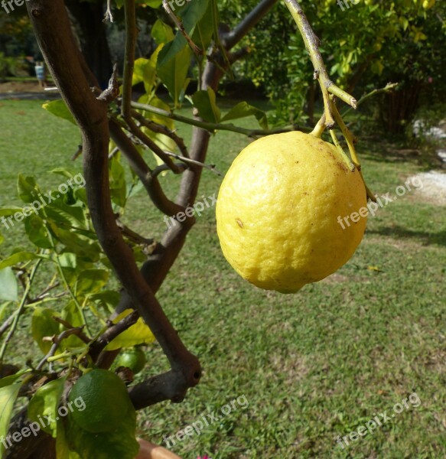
Input: How much is the distance from the thin twig at 216,125 to the unripe green lemon at 100,401 (millimeters)?
Output: 209
Input: What's the actual width across the brown branch at 143,171 (millimeters)?
Output: 12
Input: Ignore everything else; how wide is the yellow lemon at 289,211 (millimeters)?
Output: 81
